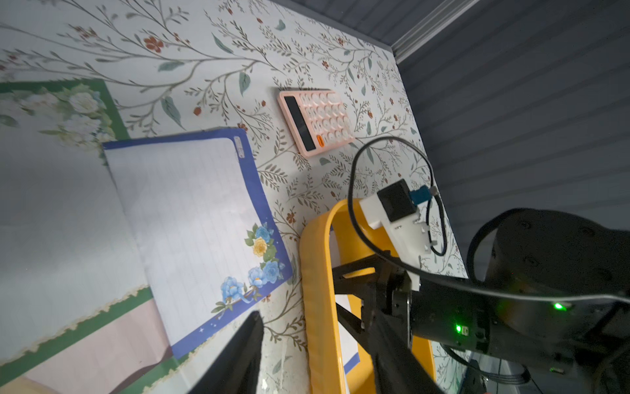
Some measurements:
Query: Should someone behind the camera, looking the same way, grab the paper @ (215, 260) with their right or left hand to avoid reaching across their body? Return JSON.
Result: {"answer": "left"}
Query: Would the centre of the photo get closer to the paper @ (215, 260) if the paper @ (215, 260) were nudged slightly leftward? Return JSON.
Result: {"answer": "no"}
